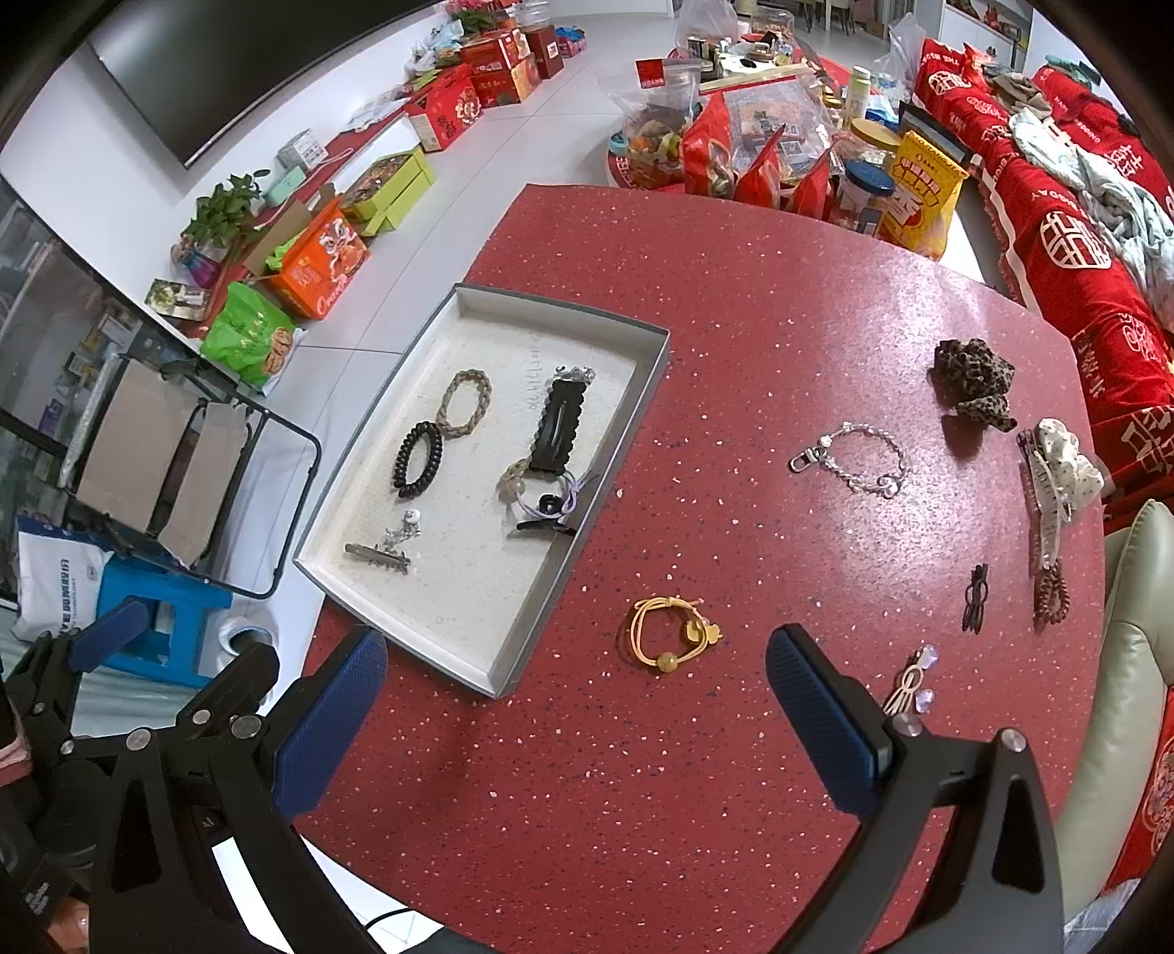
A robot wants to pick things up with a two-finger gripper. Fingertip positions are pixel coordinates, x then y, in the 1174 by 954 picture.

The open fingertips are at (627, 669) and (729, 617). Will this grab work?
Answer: Yes

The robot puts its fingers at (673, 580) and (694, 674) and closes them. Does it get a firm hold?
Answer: Yes

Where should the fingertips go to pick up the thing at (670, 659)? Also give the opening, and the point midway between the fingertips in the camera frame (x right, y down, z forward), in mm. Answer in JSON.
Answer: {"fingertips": [[613, 622], [737, 658]], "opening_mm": 87, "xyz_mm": [67, 93, 285]}

